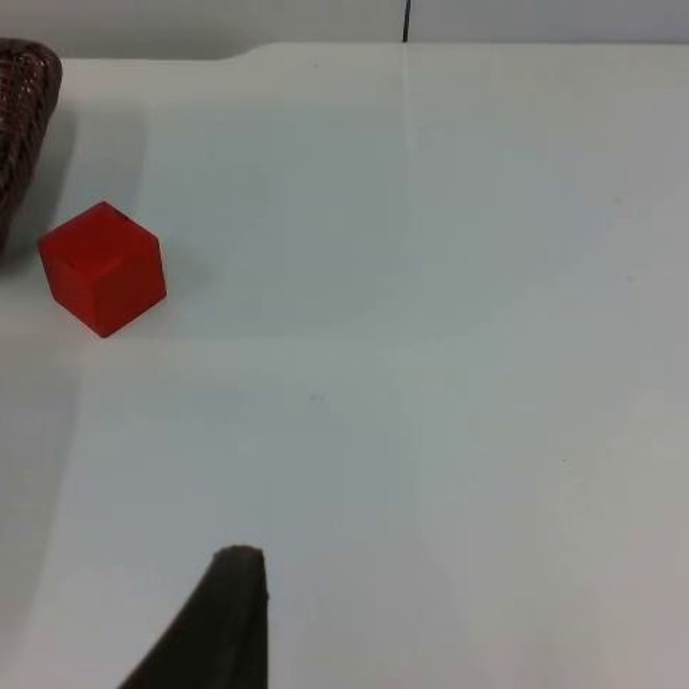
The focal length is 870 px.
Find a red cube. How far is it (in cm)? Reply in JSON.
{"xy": [101, 259], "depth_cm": 49.1}
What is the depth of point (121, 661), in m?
0.391
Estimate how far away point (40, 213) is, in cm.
58.8
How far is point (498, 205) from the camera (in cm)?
59.5
